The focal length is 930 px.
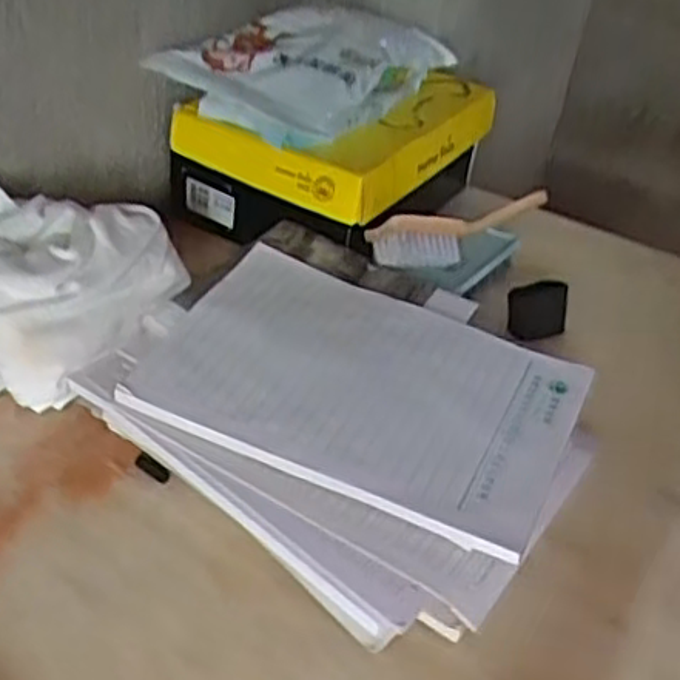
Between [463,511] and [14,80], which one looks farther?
[14,80]

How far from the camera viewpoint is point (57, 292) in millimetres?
596

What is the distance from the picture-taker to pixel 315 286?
26.72 inches

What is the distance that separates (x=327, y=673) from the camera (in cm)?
47.1

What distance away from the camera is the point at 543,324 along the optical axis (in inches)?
29.37

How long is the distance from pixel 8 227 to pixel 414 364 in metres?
0.287

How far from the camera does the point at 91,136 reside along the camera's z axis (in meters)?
0.725

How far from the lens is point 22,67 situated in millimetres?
641

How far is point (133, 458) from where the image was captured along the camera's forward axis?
1.882ft

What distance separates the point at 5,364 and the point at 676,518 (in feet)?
1.443

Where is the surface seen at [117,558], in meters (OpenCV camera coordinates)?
(-0.126, 0.124, 0.515)

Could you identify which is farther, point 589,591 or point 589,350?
point 589,350

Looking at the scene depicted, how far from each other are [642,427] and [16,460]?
43.5 cm

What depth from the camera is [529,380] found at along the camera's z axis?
0.625 m

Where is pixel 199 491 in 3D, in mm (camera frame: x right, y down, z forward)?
(-84, 91, 549)

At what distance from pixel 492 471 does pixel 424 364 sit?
103mm

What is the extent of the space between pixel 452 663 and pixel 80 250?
0.353m

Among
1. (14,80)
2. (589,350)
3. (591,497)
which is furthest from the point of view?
(589,350)

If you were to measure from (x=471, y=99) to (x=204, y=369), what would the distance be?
426mm

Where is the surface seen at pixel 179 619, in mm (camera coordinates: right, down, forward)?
(-86, 151, 488)

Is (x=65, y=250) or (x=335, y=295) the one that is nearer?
(x=65, y=250)

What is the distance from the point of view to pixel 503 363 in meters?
0.635

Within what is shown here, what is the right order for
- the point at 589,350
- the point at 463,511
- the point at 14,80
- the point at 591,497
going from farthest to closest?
the point at 589,350
the point at 14,80
the point at 591,497
the point at 463,511
